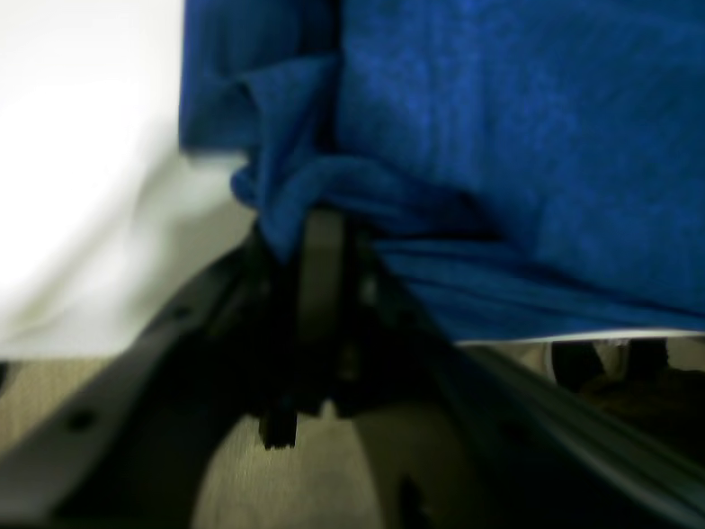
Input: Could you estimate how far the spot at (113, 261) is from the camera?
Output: Close to 137 millimetres.
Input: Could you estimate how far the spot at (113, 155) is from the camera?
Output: Close to 130 millimetres.
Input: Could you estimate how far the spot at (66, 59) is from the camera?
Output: Close to 121 millimetres.
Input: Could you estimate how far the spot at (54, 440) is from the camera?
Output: Close to 55 millimetres.
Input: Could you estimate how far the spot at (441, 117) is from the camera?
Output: Close to 129 millimetres.
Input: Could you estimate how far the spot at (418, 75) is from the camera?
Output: Close to 126 millimetres.
